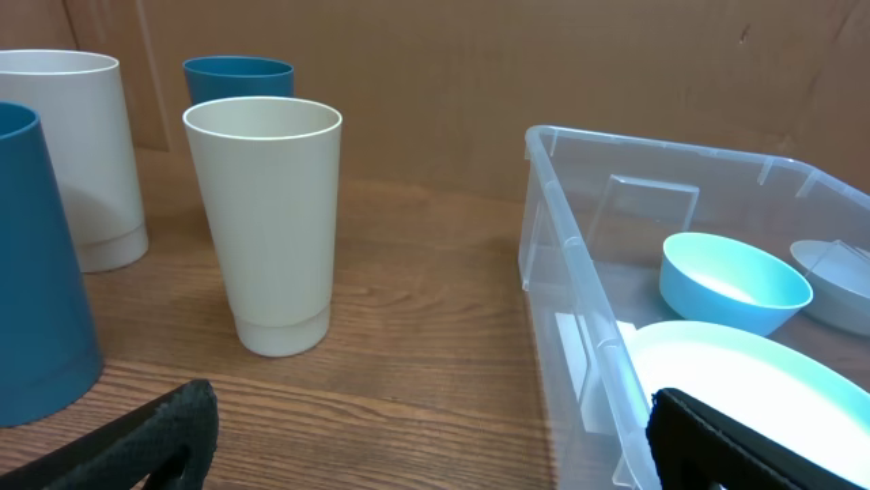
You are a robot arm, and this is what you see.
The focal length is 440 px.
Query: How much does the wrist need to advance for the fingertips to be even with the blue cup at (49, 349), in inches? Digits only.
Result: 5.0
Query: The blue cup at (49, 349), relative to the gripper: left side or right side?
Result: left
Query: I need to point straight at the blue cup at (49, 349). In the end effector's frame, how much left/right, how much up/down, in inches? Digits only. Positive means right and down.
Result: [-8.6, 3.5]
